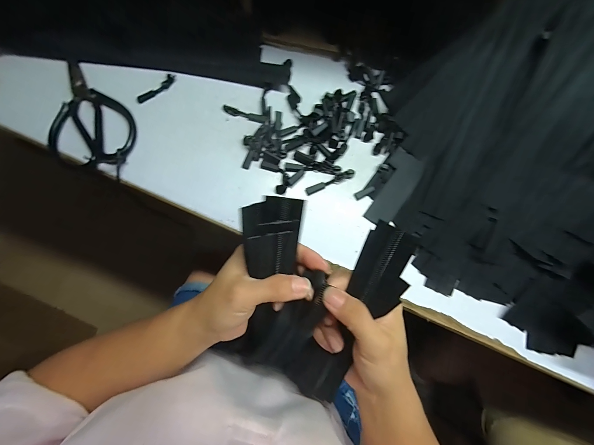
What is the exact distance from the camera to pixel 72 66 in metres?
0.343

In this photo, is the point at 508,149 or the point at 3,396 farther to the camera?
the point at 508,149

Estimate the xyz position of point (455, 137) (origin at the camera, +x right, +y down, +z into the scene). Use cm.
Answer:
(17.7, -9.6, 29.2)

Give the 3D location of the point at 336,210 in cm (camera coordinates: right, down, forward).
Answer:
(4.8, -1.5, 31.9)

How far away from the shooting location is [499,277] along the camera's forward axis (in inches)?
11.38

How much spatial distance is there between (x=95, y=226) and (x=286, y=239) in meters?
1.306

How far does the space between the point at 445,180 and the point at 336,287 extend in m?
0.186

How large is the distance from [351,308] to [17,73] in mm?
520

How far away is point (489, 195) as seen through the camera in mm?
276

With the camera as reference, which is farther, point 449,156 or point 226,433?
point 449,156

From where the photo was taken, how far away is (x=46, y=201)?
0.944 m

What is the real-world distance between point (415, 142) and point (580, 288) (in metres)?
0.222

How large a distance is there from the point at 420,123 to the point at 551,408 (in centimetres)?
53.2

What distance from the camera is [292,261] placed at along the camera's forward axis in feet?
0.700

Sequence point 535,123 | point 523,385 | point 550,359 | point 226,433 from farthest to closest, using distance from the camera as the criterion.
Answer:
point 523,385
point 550,359
point 535,123
point 226,433

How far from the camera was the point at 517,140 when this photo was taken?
0.264 metres

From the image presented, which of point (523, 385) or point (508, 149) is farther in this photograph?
point (523, 385)

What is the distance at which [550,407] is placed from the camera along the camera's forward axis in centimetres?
44.1

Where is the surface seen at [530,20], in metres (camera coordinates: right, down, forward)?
(0.238, -0.206, 0.267)

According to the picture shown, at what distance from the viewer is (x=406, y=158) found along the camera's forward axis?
31.5cm

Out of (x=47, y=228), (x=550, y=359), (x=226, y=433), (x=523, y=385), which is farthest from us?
(x=47, y=228)

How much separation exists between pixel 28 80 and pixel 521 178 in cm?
62.6

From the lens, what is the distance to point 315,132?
32.2 cm
